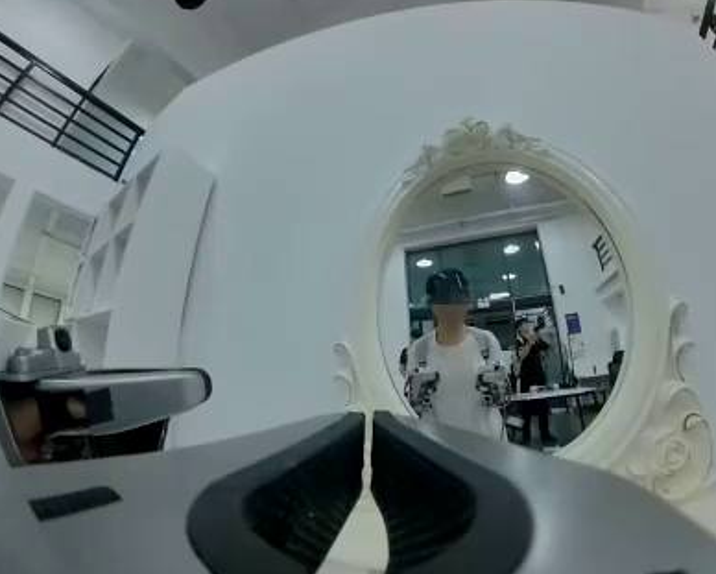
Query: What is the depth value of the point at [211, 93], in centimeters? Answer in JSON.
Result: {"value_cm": 166.3}
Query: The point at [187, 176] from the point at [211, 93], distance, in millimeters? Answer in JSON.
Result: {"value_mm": 1253}
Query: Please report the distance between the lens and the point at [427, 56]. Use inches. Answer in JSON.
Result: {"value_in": 27.7}
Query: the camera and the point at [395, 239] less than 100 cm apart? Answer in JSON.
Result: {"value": true}
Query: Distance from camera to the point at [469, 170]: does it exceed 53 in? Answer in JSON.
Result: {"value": false}
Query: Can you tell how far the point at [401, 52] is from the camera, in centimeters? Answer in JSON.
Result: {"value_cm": 77.0}
